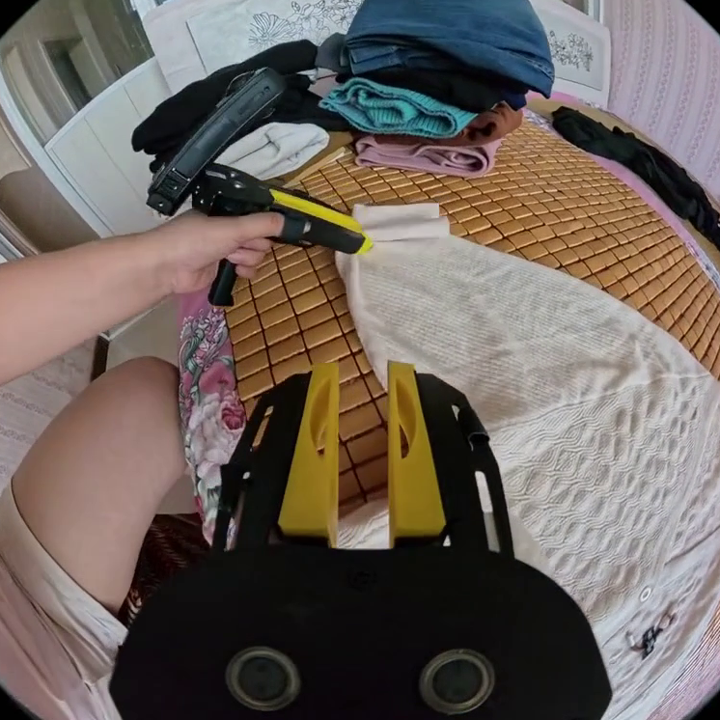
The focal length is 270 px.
**The spot at column 559, row 251 is how far from the camera?**
0.182 metres.

**I want to know how far the spot at column 462, row 538 is from the camera.**
0.053 metres.

**Which is more close to camera, the spot at column 283, row 480 or the spot at column 570, row 397?**
The spot at column 283, row 480.

**How far from the camera would you say the spot at column 591, row 481 is?**
0.113 metres.

**distance the spot at column 591, row 481 and the spot at column 559, row 251**
0.180 metres.

**From the camera's point of view, is the spot at column 364, row 368 more than 0.28 metres away?**
No.

**What's the depth to the spot at column 574, row 525?**
0.105 metres.

